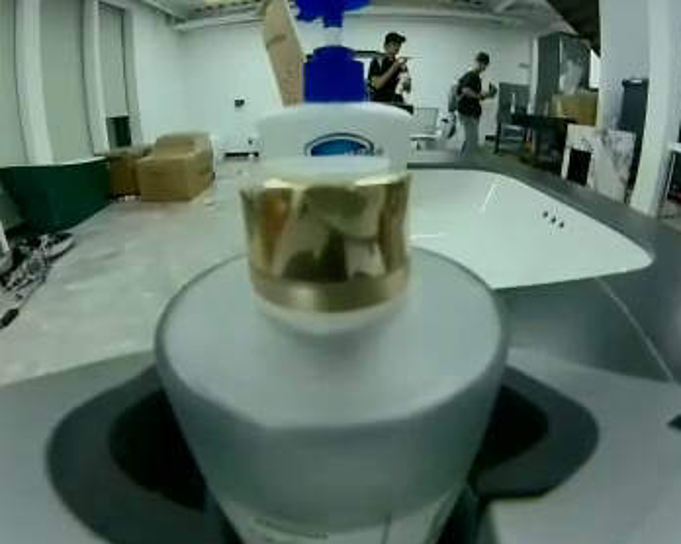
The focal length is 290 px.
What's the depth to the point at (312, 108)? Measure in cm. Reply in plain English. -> About 12 cm from the camera.
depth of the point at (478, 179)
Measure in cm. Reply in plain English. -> 54 cm from the camera.
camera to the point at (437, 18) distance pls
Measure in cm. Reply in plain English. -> Around 345 cm.
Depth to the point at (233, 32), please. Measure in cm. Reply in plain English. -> It's about 357 cm away.
